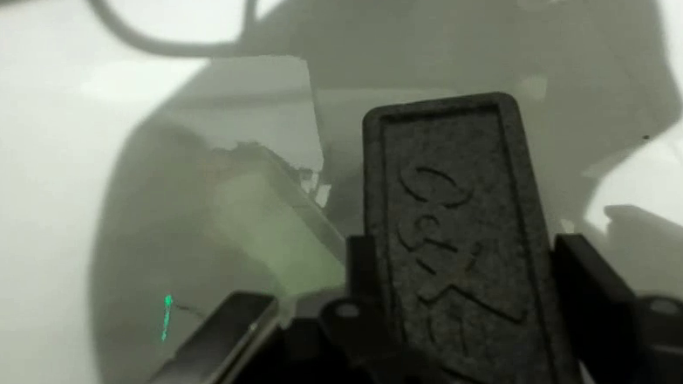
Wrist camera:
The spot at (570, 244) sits 15.8 centimetres from the camera.
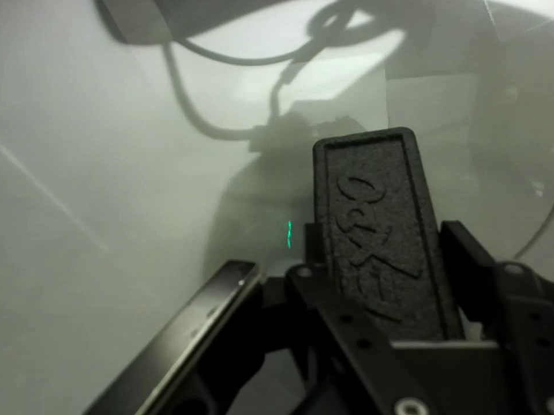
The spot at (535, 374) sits 7.2 centimetres from the camera.
